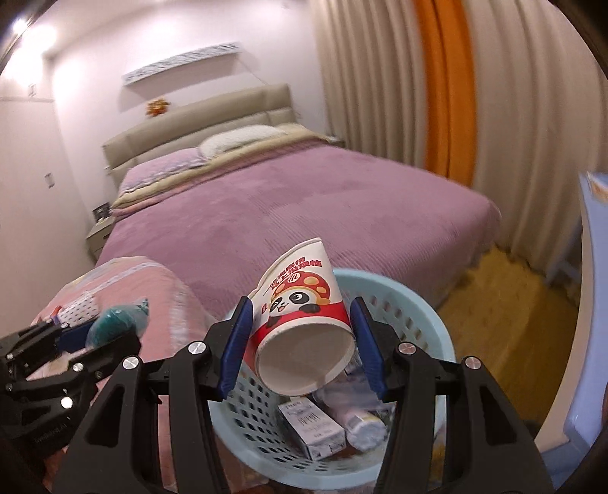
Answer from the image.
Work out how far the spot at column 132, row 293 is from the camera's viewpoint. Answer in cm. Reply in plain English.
Approximately 30.8 centimeters.

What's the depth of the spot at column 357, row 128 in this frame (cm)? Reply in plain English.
The spot at column 357, row 128 sits about 203.5 centimeters away.

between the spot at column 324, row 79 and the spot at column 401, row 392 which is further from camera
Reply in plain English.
The spot at column 324, row 79, it's more distant.

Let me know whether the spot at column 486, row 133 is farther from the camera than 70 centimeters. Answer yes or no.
yes

